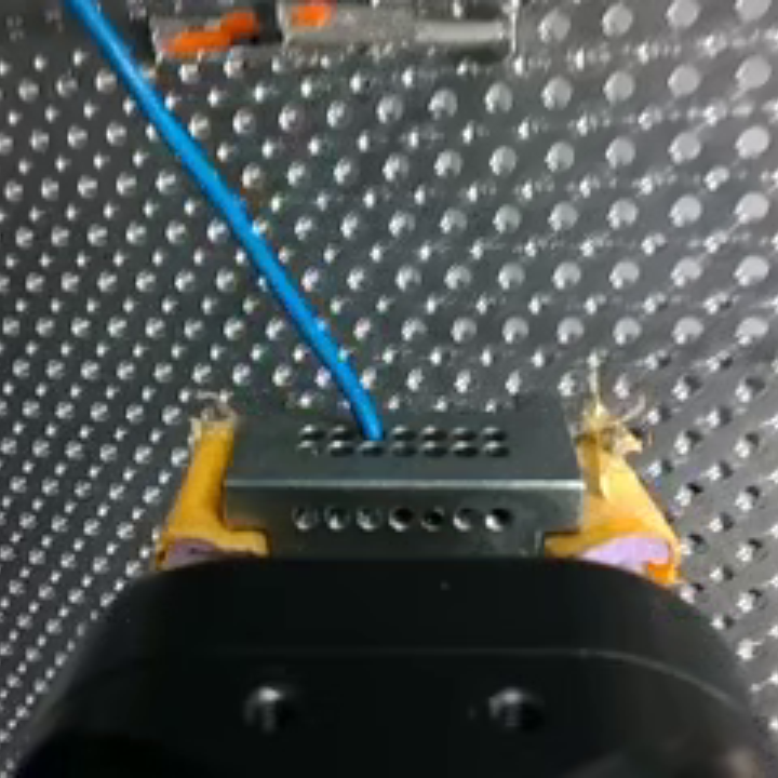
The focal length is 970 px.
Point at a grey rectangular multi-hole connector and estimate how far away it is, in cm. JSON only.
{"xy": [465, 484], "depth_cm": 11.1}
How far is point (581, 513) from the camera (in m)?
0.11
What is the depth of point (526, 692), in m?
0.07
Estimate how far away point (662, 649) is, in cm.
7.9
